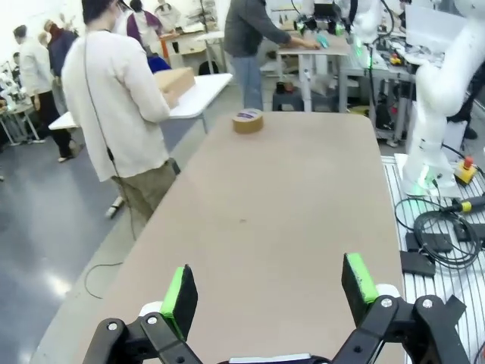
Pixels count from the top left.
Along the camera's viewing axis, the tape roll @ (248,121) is 91 cm out.
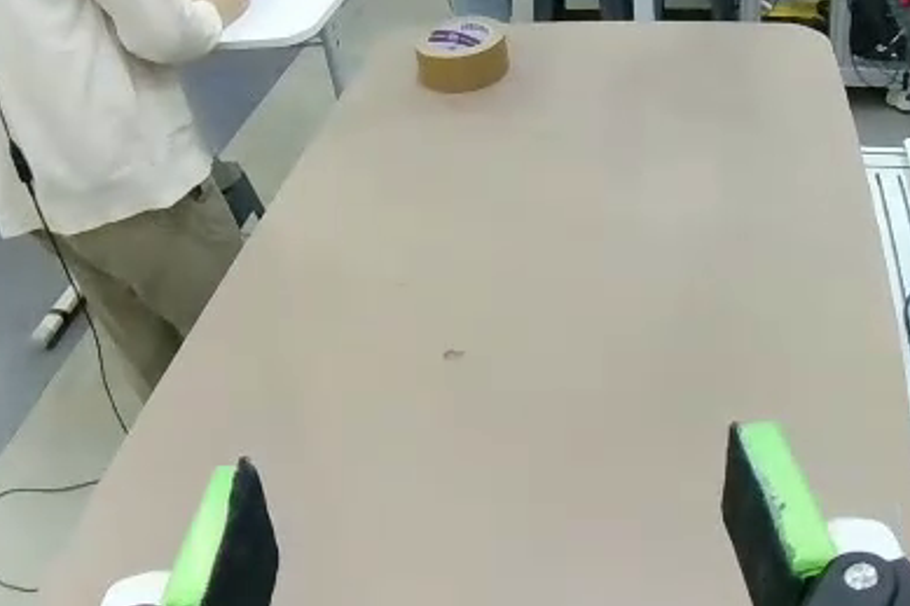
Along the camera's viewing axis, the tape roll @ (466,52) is 95 cm out.
